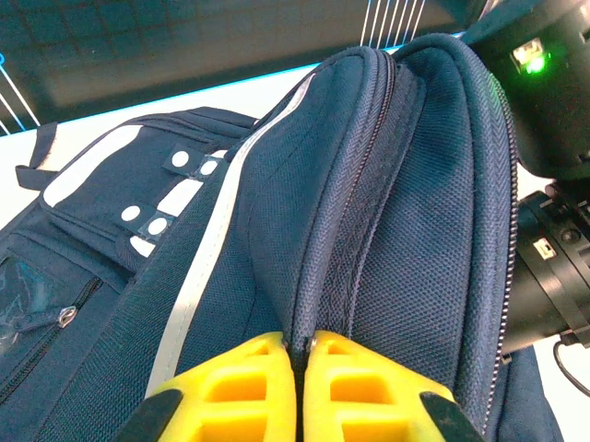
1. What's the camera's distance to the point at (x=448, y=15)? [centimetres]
63 centimetres from the camera.
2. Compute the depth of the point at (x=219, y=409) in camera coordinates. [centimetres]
Somewhere near 6 centimetres.
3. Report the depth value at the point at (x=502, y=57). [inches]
Close to 4 inches.
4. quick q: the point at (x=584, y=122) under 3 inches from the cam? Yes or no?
no
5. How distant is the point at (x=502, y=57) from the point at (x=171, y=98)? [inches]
Best guess: 19 inches.
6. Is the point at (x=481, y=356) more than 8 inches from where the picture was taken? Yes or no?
no
